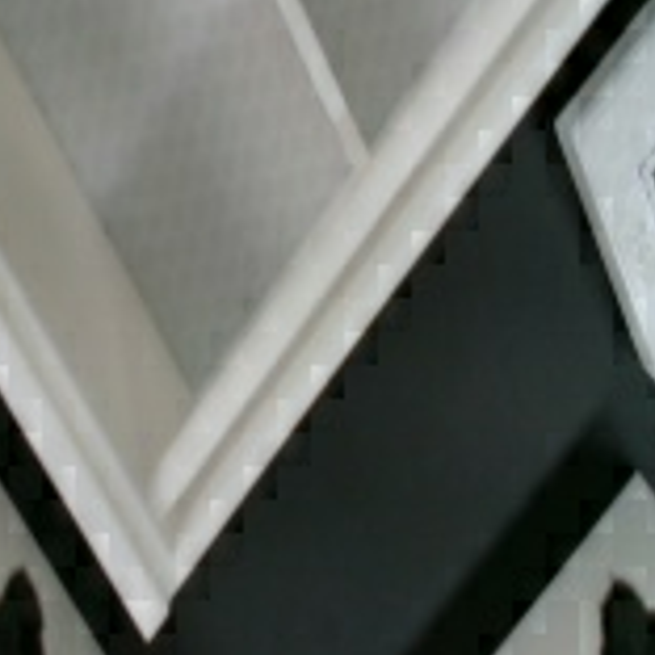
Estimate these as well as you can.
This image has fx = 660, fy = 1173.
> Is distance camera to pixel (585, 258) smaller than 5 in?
Nope
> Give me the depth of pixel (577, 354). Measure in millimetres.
The camera is separated from pixel (577, 354) by 210 mm.
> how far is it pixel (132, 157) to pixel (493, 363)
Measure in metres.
The segment joining pixel (132, 157) and pixel (493, 363) has a length of 0.114 m.
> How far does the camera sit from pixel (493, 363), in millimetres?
The estimated depth of pixel (493, 363) from the camera is 208 mm.
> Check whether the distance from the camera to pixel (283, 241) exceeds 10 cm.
Yep
